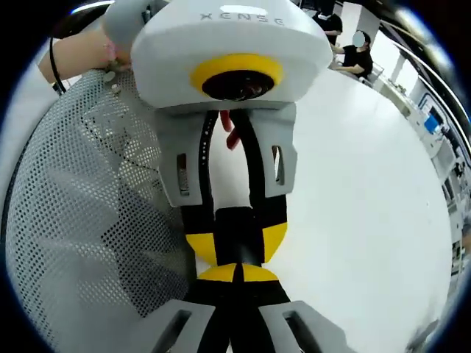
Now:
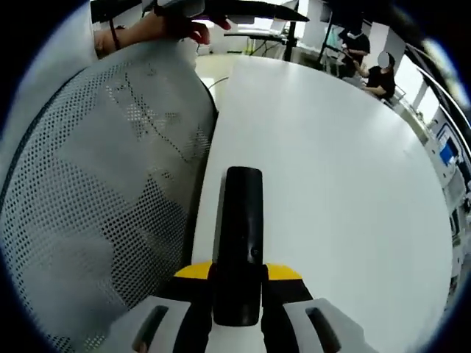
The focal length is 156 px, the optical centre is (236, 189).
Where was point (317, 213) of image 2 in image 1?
[310, 237]
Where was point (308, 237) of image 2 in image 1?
[302, 264]
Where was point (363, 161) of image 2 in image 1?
[352, 163]
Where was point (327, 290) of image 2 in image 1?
[325, 305]
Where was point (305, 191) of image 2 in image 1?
[296, 216]
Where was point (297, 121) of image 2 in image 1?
hidden
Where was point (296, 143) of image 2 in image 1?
hidden
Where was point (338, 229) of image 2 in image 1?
[331, 248]
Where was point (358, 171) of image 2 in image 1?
[349, 177]
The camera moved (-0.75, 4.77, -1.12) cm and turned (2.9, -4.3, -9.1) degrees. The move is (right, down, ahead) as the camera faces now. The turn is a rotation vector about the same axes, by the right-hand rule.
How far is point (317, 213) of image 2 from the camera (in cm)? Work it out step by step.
Match in image 1: (310, 237)
Lens distortion: too large to triangulate
Estimated depth: about 15.5 cm
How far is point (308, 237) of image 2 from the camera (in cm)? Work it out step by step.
Match in image 1: (302, 264)
Lens distortion: too large to triangulate
Estimated depth: about 14.2 cm
